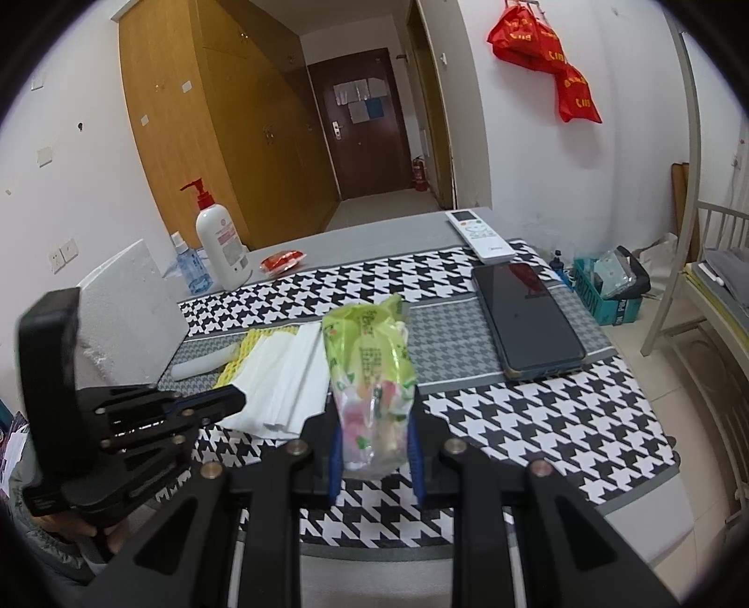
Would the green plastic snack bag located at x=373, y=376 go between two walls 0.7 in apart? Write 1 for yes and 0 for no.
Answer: 0
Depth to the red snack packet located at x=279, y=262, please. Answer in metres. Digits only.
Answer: 0.429
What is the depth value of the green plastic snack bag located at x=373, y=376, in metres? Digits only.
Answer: 0.109
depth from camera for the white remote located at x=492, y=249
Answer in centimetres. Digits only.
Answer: 34.0
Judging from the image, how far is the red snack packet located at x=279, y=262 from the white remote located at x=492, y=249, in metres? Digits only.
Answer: 0.314
